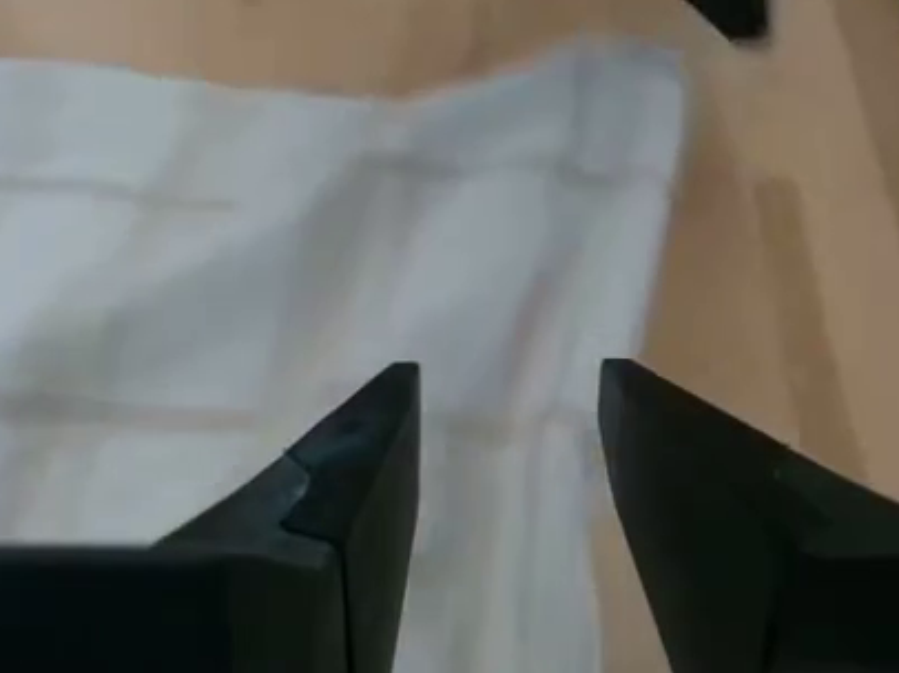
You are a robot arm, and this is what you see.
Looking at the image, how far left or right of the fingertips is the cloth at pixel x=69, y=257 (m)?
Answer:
0.120 left
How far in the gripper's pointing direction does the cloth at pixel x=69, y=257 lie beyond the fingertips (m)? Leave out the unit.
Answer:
0.104
